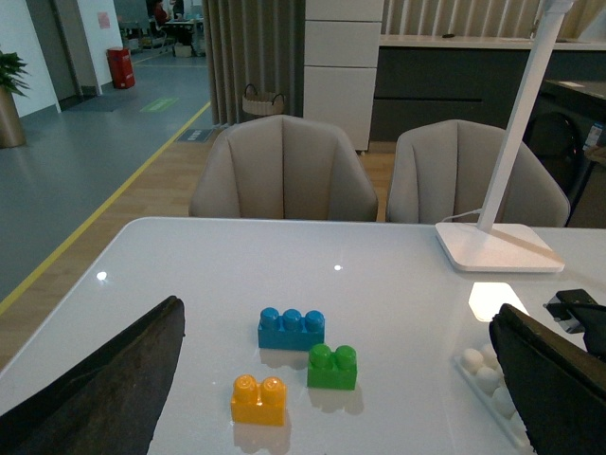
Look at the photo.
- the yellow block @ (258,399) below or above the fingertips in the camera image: below
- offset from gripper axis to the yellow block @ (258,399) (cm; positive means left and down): (+5.9, +30.8)
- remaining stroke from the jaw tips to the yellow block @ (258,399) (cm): 19.8
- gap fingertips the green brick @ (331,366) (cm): 39.9
